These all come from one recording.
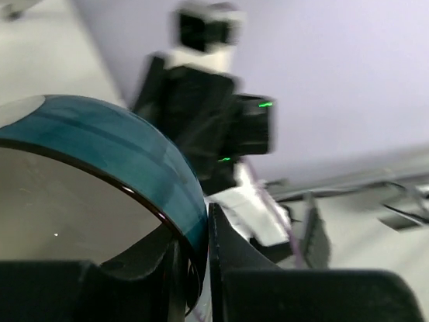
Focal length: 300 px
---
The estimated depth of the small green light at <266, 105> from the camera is 33.0 centimetres.
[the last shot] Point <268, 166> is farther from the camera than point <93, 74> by 10.5 centimetres.
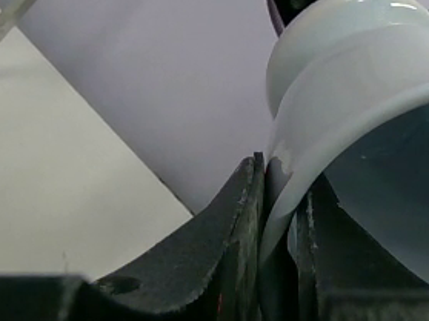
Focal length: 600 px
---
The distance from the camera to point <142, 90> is 79.6 centimetres.
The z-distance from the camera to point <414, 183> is 18.3 centimetres.
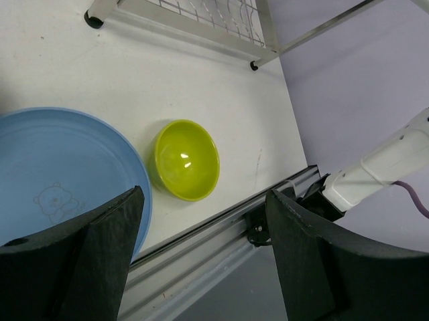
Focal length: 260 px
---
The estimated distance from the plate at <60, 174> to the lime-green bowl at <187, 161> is 17.2 centimetres.
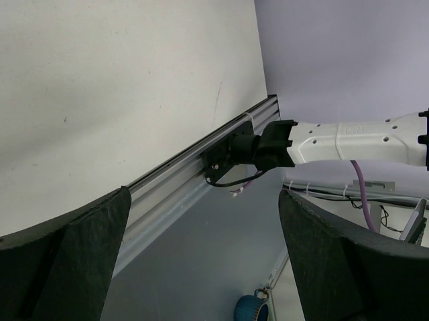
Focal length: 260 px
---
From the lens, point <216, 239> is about 55.5 centimetres away.
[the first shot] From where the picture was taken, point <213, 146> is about 30.6 centimetres away.
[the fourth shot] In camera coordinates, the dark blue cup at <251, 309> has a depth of 60.8 centimetres.
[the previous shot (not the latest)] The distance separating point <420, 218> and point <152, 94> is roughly 70.5 centimetres.
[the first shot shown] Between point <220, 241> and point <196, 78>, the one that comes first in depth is point <220, 241>.
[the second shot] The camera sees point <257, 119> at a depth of 76.9 centimetres.
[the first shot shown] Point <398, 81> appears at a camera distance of 63.4 centimetres.
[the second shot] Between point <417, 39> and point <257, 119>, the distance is 63.0 centimetres.
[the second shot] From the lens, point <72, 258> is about 57.9 centimetres away.
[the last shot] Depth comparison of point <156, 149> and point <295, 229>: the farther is point <156, 149>.
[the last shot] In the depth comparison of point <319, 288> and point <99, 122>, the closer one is point <319, 288>.
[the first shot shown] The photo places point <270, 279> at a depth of 3.3 centimetres.
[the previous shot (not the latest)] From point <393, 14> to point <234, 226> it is 60.7 centimetres.
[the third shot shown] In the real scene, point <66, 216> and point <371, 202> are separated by 73.8 centimetres, point to point.
